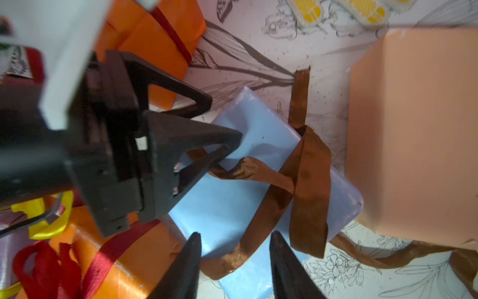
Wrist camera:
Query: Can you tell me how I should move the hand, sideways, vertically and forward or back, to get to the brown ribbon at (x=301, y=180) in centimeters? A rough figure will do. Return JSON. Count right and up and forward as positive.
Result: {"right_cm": 5, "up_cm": 1, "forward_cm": 3}
